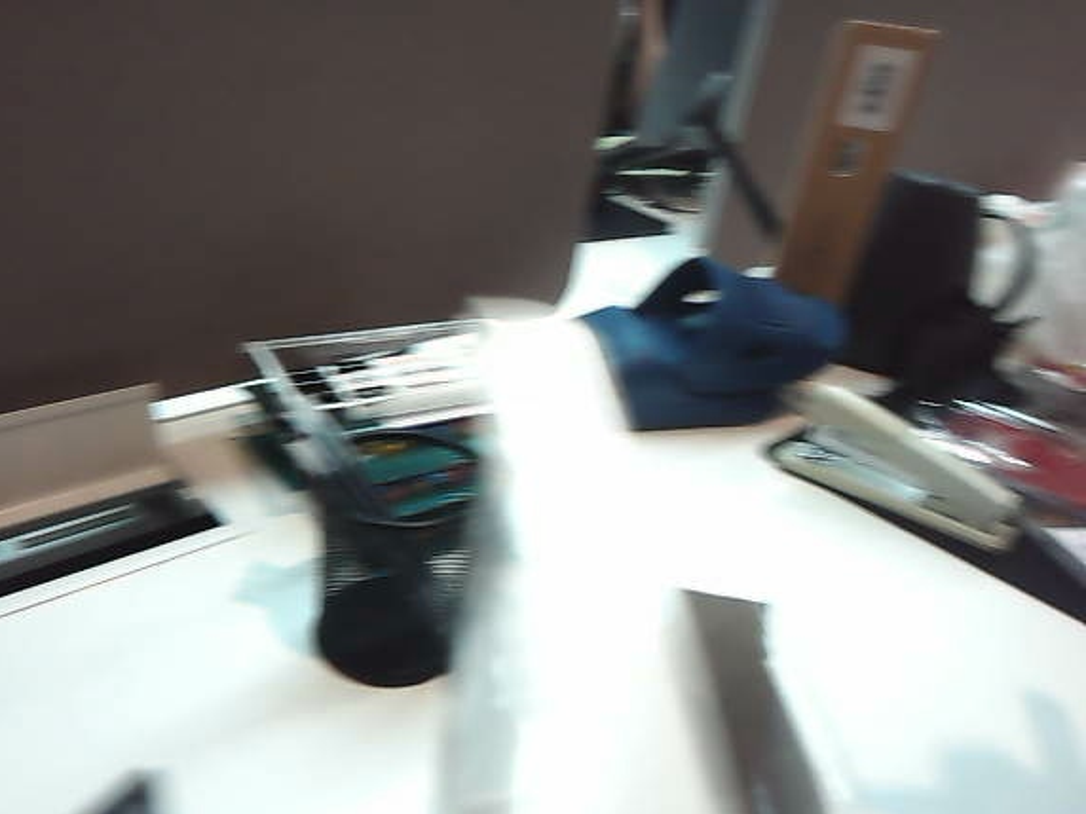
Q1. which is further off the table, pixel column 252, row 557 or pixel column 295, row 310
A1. Pixel column 295, row 310.

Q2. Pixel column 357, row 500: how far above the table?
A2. About 3.4 inches.

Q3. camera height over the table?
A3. About 12.6 inches.

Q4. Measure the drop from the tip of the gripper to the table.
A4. About 9.4 inches.

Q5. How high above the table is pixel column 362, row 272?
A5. About 3.6 inches.

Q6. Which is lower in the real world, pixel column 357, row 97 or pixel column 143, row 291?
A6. Pixel column 143, row 291.

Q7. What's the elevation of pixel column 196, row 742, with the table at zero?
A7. About 0.0 inches.

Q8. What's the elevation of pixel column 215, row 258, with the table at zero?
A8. About 4.7 inches.

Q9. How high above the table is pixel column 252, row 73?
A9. About 9.2 inches.

